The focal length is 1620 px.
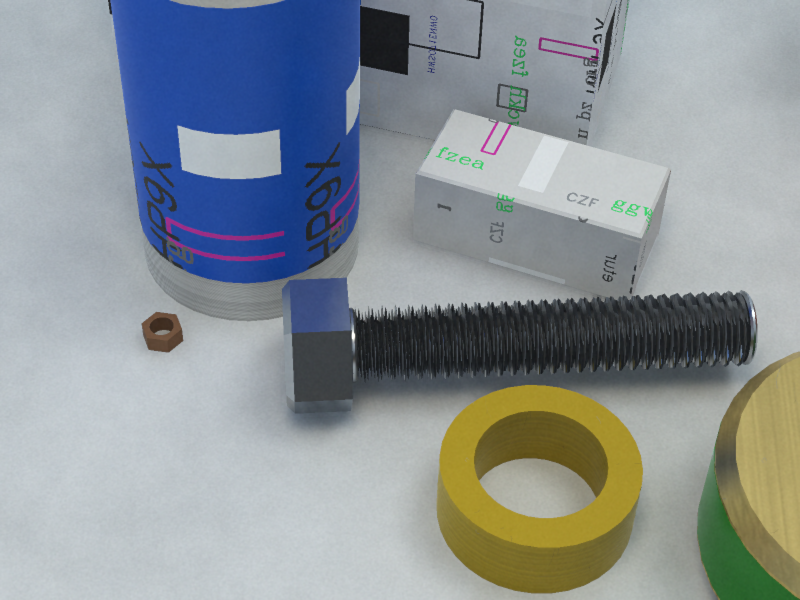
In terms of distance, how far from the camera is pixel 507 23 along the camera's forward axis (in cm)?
45.2

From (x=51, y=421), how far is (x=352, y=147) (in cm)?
10.5

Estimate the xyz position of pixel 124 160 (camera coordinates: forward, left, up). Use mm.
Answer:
(483, 82, 42)

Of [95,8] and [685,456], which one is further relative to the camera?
[95,8]

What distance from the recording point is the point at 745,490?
14.19 inches

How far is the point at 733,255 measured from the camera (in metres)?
0.46

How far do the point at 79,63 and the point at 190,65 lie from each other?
148 mm

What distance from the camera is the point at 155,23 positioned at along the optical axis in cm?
37.2

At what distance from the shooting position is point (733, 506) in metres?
0.36

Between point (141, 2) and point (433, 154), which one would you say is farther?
point (433, 154)

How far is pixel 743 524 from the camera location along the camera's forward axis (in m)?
0.36

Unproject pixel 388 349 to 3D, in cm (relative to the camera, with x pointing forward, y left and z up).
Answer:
(40.6, 0.3, -1.2)

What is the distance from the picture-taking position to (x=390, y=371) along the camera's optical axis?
16.33 inches

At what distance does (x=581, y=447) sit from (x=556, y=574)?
1.43 inches

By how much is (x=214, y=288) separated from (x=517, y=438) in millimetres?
92

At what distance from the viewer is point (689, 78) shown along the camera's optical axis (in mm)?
515
